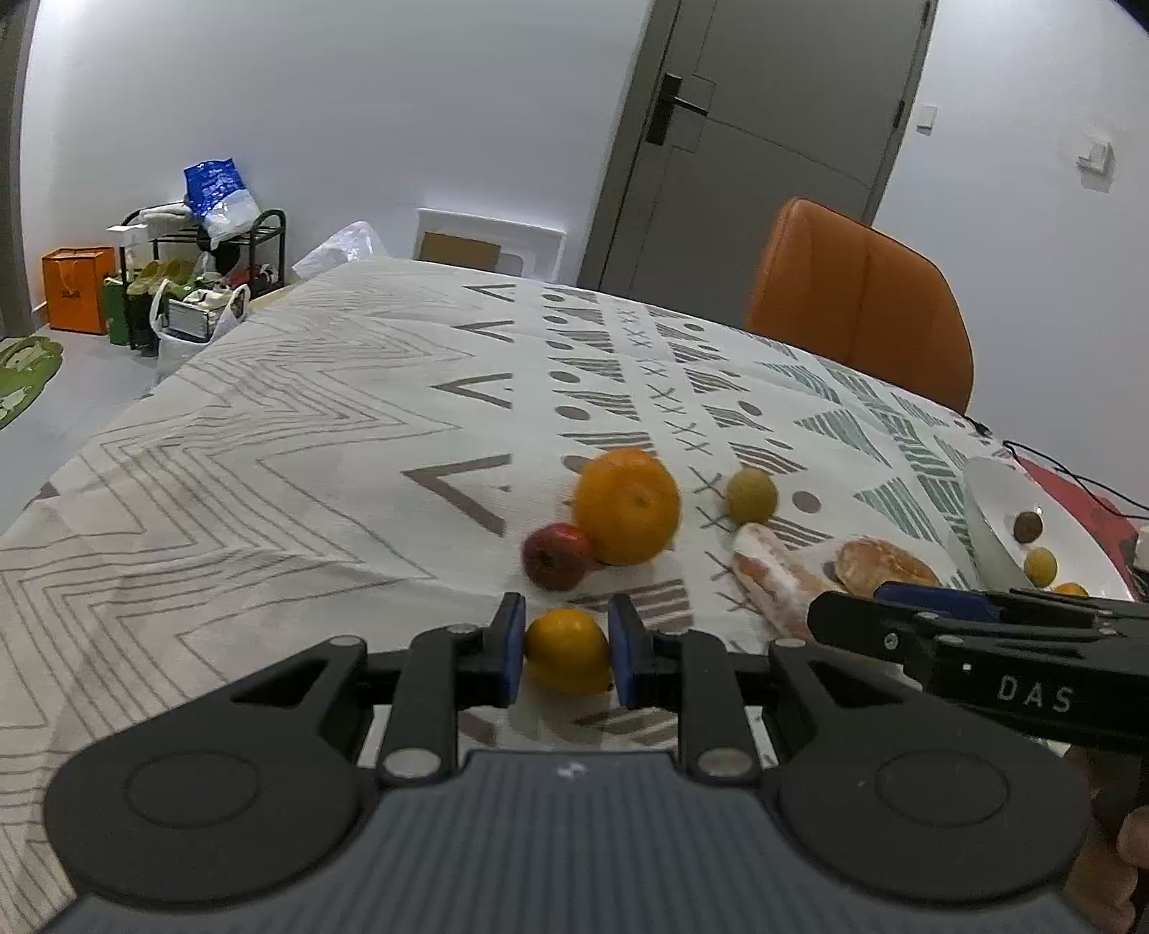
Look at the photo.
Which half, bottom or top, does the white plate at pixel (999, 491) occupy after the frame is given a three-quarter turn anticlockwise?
bottom
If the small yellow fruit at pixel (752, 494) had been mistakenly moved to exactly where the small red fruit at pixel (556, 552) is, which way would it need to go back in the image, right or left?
right
